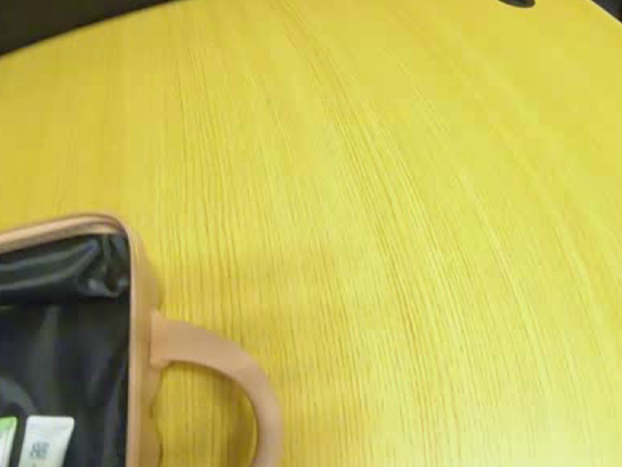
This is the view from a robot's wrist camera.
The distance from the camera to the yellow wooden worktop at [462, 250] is 14.6 inches.
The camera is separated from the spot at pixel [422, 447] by 11.3 inches.
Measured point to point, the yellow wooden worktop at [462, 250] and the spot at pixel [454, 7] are 15.5 inches apart.
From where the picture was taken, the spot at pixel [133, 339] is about 9.8 inches away.
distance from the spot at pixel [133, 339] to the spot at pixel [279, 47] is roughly 16.3 inches
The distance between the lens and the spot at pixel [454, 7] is 22.5 inches.
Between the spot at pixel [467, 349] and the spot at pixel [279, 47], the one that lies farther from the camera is the spot at pixel [279, 47].
